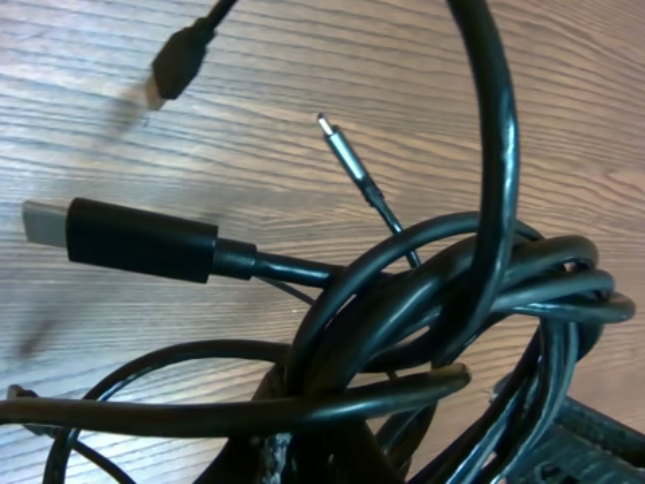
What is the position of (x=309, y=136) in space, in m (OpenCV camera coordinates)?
(-0.009, -0.073, 0.303)

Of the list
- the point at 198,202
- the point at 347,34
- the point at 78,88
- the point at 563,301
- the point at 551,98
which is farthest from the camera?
the point at 551,98

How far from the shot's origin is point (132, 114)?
0.25 m

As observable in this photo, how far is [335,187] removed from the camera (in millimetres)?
321

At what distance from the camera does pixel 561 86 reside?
0.42 metres

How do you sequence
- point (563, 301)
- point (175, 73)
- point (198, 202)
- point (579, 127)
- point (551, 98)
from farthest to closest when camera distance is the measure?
point (579, 127)
point (551, 98)
point (198, 202)
point (175, 73)
point (563, 301)

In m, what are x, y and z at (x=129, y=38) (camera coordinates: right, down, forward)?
(-0.108, -0.114, 0.241)

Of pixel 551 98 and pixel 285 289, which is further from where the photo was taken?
pixel 551 98

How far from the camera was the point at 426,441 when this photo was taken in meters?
0.42

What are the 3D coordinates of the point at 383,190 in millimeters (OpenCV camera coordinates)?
(47, -40, 341)

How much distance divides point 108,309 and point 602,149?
0.49 metres

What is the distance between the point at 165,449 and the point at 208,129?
21.7 cm

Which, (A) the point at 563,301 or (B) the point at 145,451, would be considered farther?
(B) the point at 145,451

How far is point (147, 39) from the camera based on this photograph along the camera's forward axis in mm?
245

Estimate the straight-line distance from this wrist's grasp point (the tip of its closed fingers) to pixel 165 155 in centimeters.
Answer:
20.9

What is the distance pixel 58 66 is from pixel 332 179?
0.590 ft

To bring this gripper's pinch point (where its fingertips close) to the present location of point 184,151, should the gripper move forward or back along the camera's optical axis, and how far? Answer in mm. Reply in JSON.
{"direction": "forward", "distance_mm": 171}

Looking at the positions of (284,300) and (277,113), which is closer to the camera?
(277,113)

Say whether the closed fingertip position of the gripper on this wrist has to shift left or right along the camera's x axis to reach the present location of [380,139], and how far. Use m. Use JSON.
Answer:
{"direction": "right", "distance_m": 0.047}

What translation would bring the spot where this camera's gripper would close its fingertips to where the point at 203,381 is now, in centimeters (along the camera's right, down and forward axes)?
(-7.9, 6.3, 20.5)

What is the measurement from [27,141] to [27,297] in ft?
0.28

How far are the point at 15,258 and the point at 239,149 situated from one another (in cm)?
14.2

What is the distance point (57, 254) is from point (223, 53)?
154 millimetres

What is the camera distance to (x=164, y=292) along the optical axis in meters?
0.28

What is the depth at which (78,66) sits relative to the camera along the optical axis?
232 millimetres

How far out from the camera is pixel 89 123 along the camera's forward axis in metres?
0.24

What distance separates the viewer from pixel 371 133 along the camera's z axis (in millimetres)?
327
